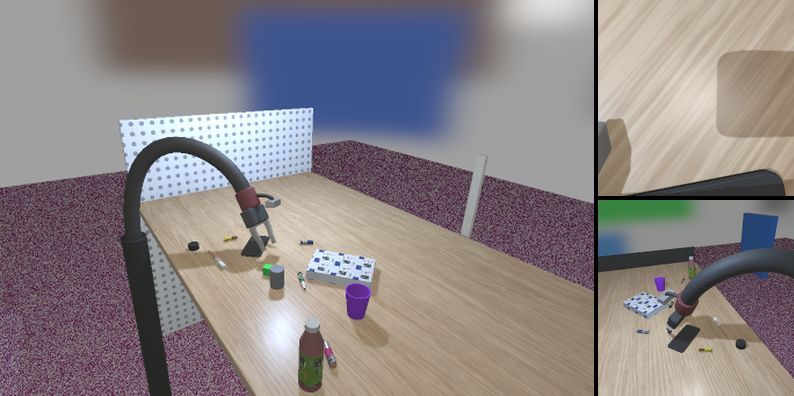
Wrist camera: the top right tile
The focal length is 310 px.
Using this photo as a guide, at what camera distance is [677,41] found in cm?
17.1

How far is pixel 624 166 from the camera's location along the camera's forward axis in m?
0.160

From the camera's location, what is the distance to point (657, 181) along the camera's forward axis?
161mm

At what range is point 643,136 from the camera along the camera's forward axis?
6.40 inches

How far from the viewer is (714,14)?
0.176m

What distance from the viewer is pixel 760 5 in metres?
0.181
